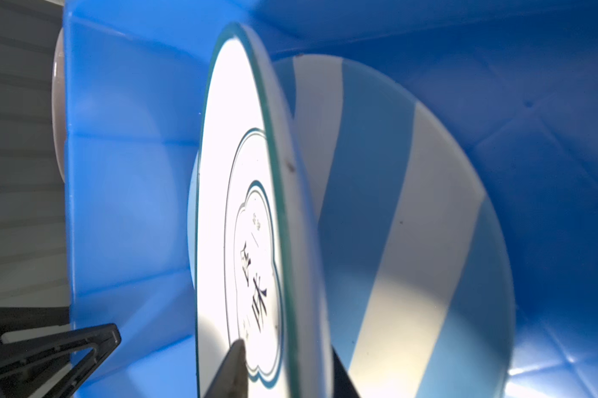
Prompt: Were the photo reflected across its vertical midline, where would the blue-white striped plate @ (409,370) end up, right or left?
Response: left

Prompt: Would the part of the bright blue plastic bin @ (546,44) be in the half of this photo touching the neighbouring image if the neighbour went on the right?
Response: yes

